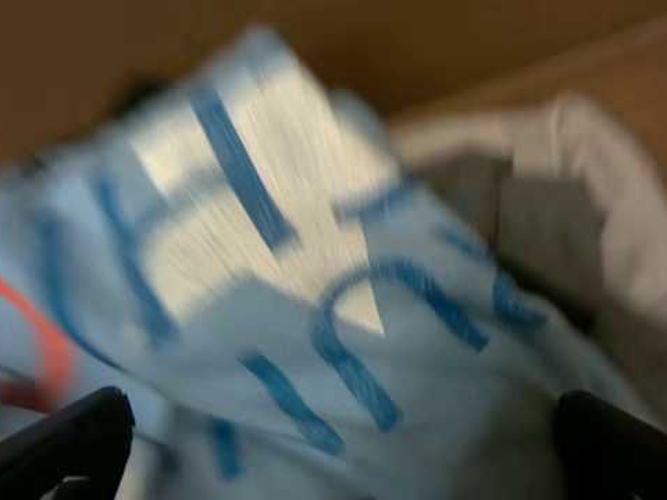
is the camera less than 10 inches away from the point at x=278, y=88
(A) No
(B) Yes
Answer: (B) Yes
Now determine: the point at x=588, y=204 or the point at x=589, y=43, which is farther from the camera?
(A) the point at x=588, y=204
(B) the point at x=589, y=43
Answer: (B) the point at x=589, y=43
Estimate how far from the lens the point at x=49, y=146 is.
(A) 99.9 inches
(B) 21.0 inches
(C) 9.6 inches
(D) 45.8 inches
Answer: (C) 9.6 inches
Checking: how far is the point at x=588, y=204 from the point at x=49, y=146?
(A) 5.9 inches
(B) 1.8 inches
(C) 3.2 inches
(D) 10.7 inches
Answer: (D) 10.7 inches
